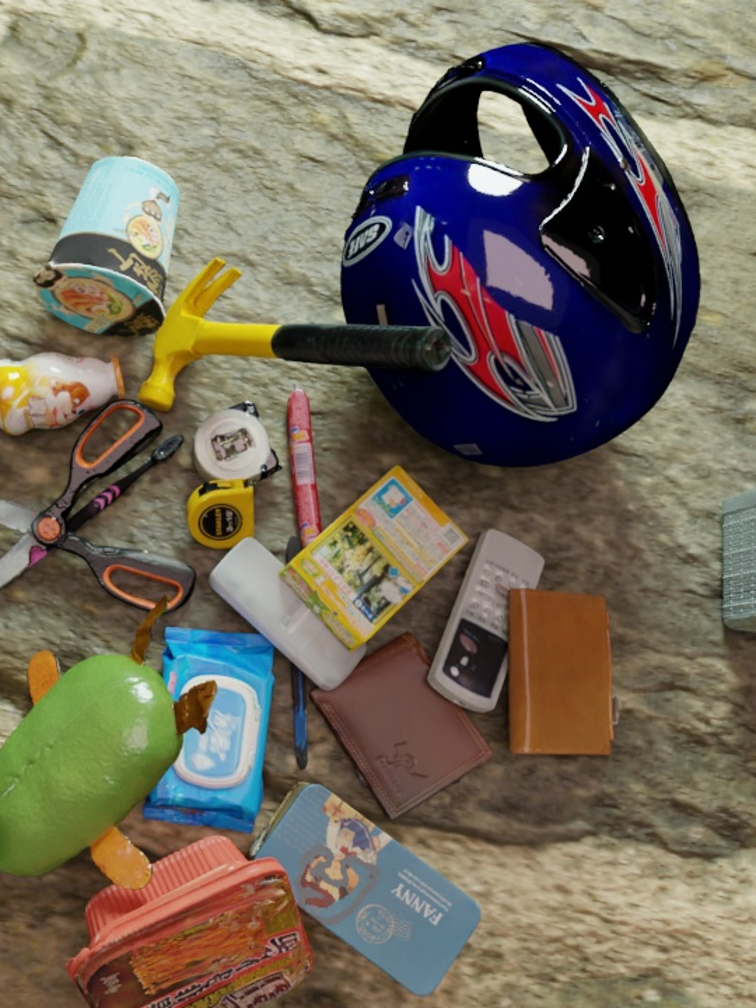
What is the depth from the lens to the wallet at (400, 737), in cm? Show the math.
Opposite edges: (360, 661), (443, 789)
Physical span across the line of sight ≈ 12.2 cm
Apparent span = √((443 − 360)² + (789 − 661)²) = 153 px
Focal length ≈ 1280 px
Depth = focal length × physical span ÷ apparent span = 1280 × 12.2 ÷ 153 = 102.1 cm
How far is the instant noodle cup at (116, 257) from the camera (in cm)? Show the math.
Opposite edges: (107, 157), (107, 335)
Physical span across the line of sight ≈ 14.6 cm
Apparent span = 335 − 157 = 178 px
Depth = focal length × physical span ÷ apparent span = 1280 × 14.6 ÷ 178 = 105.0 cm
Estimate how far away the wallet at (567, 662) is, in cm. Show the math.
Opposite edges: (560, 591), (560, 755)
Physical span across the line of sight ≈ 13.2 cm
Apparent span = 755 − 591 = 164 px
Depth = focal length × physical span ÷ apparent span = 1280 × 13.2 ÷ 164 = 103.0 cm
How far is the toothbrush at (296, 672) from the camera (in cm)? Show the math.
Opposite edges: (293, 535), (299, 768)
Physical span across the line of sight ≈ 19.0 cm
Apparent span = √((299 − 293)² + (768 − 535)²) = 233 px
Depth = focal length × physical span ÷ apparent span = 1280 × 19.0 ÷ 233 = 104.4 cm
